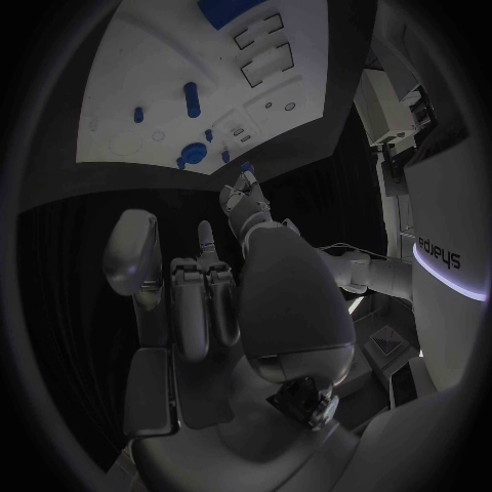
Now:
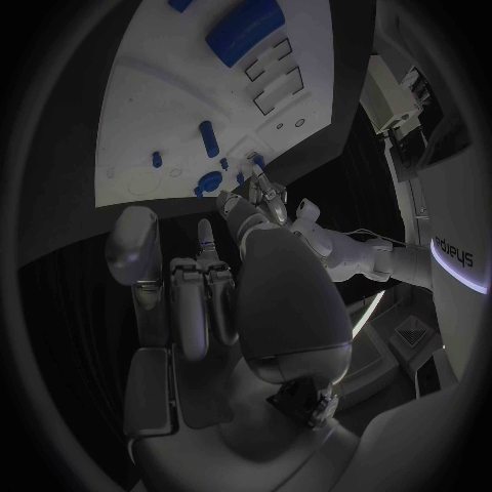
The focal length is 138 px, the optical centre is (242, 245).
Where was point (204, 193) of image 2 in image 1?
[187, 165]
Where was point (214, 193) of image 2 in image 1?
[197, 167]
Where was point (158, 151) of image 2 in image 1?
[141, 107]
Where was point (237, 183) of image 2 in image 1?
[222, 162]
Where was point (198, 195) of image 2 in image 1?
[180, 166]
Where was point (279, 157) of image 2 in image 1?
[267, 142]
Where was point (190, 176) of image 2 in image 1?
[173, 143]
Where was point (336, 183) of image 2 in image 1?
[325, 186]
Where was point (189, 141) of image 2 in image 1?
[172, 102]
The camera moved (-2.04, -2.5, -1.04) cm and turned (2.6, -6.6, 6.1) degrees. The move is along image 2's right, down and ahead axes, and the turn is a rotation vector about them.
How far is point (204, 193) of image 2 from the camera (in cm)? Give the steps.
In image 1: (187, 165)
Lens distortion: too large to triangulate
Estimated depth ≈ 38.0 cm
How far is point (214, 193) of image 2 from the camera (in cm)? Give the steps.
In image 1: (197, 167)
Lens distortion: too large to triangulate
Estimated depth ≈ 41.5 cm
